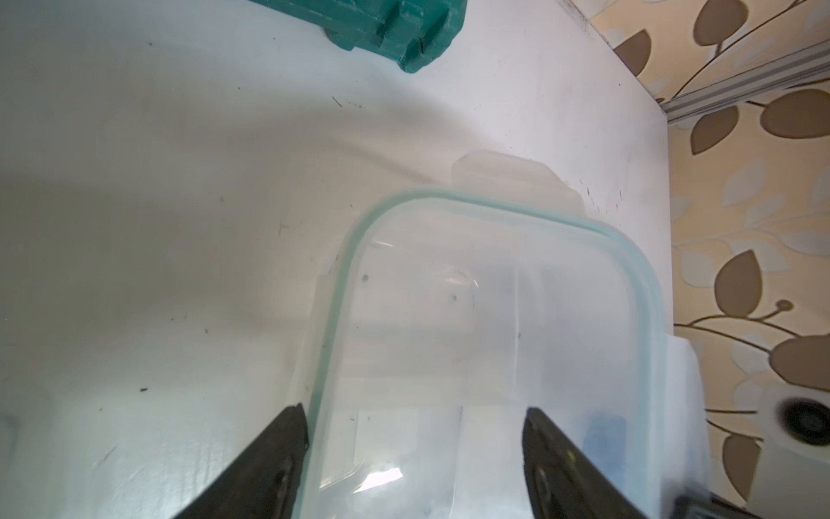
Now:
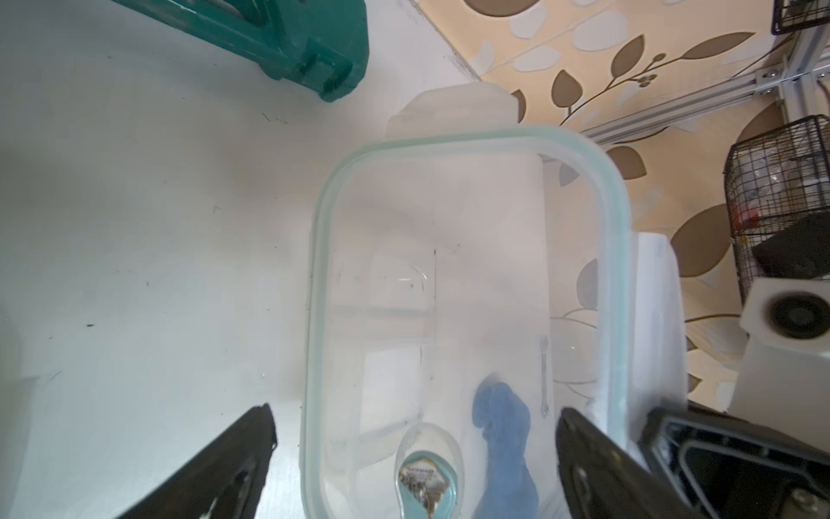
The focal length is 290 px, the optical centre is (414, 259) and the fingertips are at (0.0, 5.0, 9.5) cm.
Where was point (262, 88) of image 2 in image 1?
[330, 60]
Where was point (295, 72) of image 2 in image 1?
[370, 35]
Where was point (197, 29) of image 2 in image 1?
out of view
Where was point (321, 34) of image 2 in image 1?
out of view
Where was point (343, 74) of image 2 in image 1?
[433, 28]
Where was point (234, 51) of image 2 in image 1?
[293, 13]
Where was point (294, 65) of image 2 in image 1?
[370, 24]
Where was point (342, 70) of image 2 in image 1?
[433, 21]
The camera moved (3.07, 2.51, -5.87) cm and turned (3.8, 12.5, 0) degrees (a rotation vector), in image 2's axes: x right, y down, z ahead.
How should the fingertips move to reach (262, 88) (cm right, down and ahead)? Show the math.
In image 1: (330, 60)
Lens distortion: small, but non-square pixels can throw off triangulation
Estimated depth ≈ 22.2 cm
Right of the camera ≈ -11.7 cm
Down from the camera ≈ -12.3 cm
From the fingertips = (right, down, depth) - fingertips = (-11.7, -12.3, 22.2) - (0.0, 5.0, 9.5) = (-11.7, -17.3, 12.7) cm
Is that point where the fingertips would close? no
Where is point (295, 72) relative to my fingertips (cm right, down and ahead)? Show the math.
In image 1: (370, 35)
Lens distortion: small, but non-square pixels can throw off triangulation
Estimated depth ≈ 22.3 cm
Right of the camera ≈ -9.2 cm
Down from the camera ≈ -13.5 cm
From the fingertips = (right, down, depth) - fingertips = (-9.2, -13.5, 22.3) - (0.0, 5.0, 9.5) = (-9.2, -18.5, 12.8) cm
Is that point where the fingertips would close? no
